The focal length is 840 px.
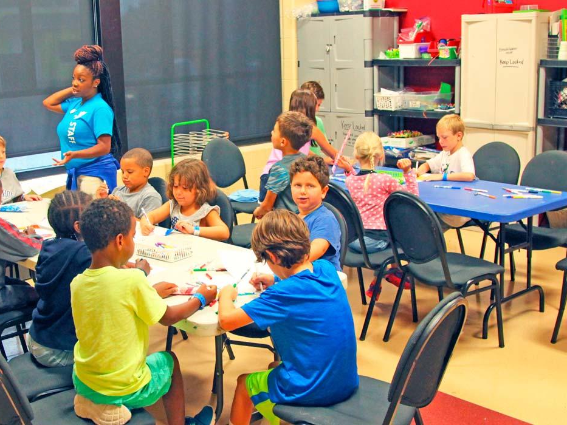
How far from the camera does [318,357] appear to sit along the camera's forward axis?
2555 mm

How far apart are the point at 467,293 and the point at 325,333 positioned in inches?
60.3

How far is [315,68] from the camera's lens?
23.7 feet

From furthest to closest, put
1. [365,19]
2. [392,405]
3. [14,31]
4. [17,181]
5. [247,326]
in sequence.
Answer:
[365,19]
[14,31]
[17,181]
[247,326]
[392,405]

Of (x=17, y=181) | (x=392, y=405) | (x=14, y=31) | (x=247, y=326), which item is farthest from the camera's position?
(x=14, y=31)

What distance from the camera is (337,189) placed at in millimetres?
4292

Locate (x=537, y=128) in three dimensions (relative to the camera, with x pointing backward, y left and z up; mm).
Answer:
(-6176, -1788, 597)

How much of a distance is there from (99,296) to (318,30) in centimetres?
501

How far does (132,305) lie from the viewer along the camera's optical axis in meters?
2.50

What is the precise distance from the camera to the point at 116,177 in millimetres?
5359

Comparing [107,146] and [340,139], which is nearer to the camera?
[107,146]

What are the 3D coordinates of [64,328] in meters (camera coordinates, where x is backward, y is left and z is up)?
(-2.88, 0.77, -0.41)

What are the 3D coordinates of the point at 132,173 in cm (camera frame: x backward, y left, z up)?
(-409, 74, 19)

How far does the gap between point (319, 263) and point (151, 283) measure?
753mm

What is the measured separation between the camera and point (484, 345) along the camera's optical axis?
4312 mm

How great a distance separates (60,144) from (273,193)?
1.86 meters

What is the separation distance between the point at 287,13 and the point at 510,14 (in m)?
1.99

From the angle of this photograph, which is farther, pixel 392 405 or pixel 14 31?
pixel 14 31

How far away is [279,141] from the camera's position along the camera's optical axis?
459cm

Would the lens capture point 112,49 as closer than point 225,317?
No

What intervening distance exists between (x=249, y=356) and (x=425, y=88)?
375 cm

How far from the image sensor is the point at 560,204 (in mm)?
4647

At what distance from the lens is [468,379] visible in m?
3.91
